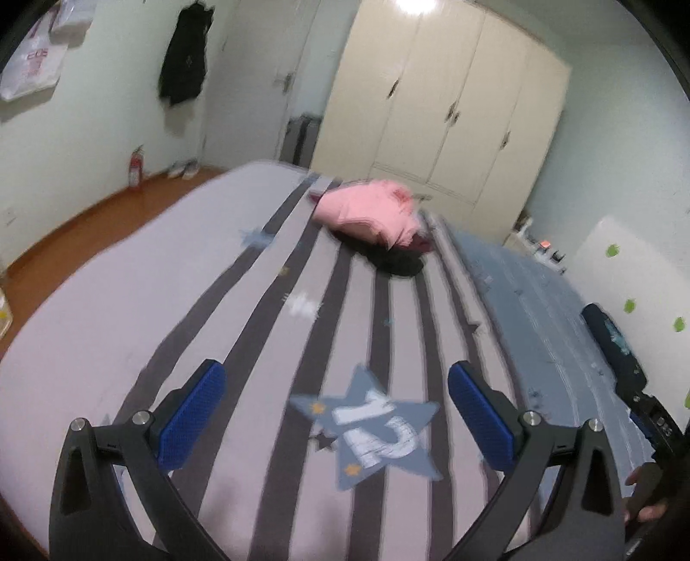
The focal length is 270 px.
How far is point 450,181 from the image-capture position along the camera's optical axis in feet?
5.181

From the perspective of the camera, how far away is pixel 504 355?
1.617 feet

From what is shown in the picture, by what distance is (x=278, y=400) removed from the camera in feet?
1.003

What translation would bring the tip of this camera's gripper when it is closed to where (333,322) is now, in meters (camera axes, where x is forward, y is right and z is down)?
(0.316, -0.007, 0.033)

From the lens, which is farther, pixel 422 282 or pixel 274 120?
pixel 274 120

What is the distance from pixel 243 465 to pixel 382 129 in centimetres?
172.9

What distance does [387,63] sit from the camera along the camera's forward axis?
1.191 meters

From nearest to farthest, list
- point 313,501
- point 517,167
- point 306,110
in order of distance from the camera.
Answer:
1. point 313,501
2. point 517,167
3. point 306,110

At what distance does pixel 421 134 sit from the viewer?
143.4 cm

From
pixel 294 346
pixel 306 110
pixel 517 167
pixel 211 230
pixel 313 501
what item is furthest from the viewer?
pixel 306 110

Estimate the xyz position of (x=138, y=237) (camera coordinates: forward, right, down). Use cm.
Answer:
(48.1, -46.4, -10.3)

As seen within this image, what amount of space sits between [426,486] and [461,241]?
935 millimetres

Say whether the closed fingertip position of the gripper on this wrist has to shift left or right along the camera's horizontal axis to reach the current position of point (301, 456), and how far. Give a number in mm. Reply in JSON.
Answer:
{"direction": "left", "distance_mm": 41}

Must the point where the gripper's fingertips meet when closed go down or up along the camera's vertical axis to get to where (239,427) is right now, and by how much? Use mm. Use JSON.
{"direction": "down", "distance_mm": 135}

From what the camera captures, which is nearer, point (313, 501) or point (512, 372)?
point (313, 501)

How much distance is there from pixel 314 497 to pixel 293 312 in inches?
11.44

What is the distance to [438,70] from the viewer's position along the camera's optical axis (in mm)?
1162

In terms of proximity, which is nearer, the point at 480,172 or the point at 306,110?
the point at 480,172

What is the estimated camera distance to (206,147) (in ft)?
6.890

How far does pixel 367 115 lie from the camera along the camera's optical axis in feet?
4.631

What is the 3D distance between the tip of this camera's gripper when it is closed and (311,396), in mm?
227

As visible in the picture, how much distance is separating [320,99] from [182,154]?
4.380ft

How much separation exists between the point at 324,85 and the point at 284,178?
1.389 metres

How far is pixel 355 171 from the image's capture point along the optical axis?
1.635 meters

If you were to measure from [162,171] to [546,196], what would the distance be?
3.306m

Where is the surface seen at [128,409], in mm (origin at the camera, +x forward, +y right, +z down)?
(219, -257, 156)

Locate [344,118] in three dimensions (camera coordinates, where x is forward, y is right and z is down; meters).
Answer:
(1.441, 0.043, -1.023)
